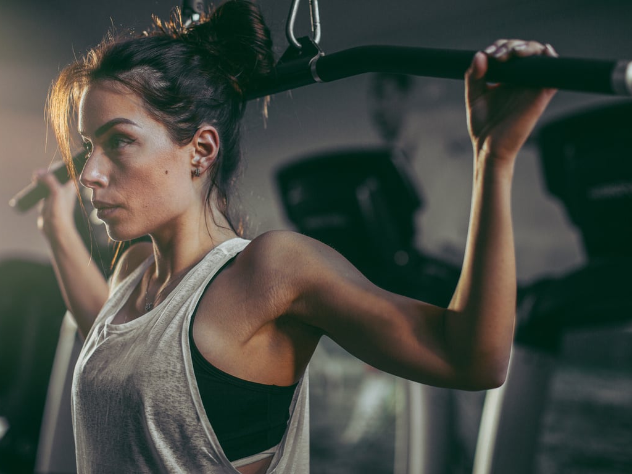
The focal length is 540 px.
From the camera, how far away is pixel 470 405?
2.86 m

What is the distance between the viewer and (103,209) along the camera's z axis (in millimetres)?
629

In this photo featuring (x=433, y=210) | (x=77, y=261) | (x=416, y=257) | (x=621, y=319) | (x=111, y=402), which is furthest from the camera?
(x=433, y=210)

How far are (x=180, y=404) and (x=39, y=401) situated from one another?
1319 millimetres

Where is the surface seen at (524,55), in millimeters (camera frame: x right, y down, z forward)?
(160, -140, 420)

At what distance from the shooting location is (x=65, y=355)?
133 centimetres

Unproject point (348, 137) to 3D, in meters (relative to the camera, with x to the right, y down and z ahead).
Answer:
(0.15, -0.45, 2.47)

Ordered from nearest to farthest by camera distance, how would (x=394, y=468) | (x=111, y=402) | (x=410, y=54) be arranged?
(x=410, y=54) → (x=111, y=402) → (x=394, y=468)

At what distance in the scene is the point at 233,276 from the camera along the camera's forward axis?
635 millimetres

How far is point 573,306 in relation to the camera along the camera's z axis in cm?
120

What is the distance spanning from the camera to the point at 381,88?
2.30 metres

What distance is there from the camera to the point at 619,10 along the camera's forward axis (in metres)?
2.12

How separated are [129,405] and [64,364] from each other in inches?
32.7

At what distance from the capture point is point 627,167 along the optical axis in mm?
1095

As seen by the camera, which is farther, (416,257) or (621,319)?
(416,257)

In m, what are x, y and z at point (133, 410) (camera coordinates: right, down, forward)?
(-0.20, 0.19, 0.60)

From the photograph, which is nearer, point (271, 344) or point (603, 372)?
point (271, 344)

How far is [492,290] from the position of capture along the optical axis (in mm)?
454

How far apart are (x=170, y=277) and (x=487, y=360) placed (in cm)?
43

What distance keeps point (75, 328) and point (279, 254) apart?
0.86m

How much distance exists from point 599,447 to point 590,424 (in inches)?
11.2

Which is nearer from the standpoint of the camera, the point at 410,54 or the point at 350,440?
the point at 410,54

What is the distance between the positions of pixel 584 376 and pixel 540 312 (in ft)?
9.22
